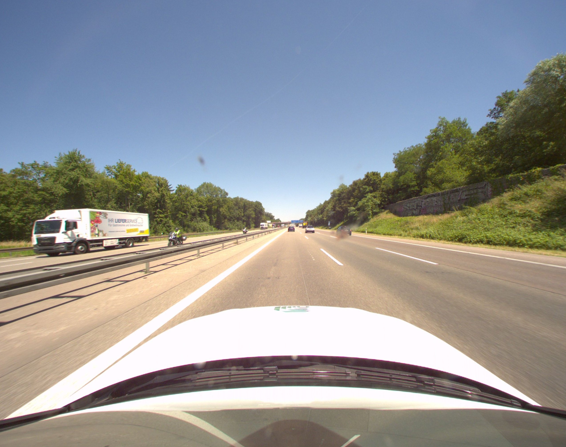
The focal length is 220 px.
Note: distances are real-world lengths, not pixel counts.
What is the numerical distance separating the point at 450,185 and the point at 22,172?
71.9 m

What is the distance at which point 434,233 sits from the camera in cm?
2198

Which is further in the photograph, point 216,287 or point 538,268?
point 538,268

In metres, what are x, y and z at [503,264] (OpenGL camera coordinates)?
(8.33, -1.51, -7.93)

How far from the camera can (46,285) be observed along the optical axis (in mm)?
4127

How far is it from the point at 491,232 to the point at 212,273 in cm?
2013

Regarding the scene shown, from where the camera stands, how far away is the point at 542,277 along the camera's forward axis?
19.2 feet

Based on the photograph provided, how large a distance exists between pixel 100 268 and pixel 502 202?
95.1 feet

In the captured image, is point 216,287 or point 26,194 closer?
point 216,287

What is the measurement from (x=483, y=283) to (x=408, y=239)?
18201 millimetres

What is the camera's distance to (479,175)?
27.6 metres

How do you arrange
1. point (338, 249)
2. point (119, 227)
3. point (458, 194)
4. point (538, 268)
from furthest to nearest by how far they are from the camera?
point (458, 194) → point (119, 227) → point (338, 249) → point (538, 268)

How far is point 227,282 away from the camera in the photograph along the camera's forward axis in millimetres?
6033

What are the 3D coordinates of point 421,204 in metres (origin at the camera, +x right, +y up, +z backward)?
(22.81, 3.05, -34.90)

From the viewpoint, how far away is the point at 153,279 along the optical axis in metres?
6.53

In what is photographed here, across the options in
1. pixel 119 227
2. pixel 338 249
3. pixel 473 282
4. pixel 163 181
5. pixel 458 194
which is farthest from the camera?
pixel 163 181

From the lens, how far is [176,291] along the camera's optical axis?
17.1ft

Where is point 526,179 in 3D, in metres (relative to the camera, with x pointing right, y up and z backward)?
(22.74, 4.03, -19.54)

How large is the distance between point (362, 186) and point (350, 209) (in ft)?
25.9

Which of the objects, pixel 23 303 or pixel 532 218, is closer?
pixel 23 303

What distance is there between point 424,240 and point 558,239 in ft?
28.2

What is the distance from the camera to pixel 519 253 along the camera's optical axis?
10.6 metres

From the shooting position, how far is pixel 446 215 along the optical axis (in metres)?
26.7
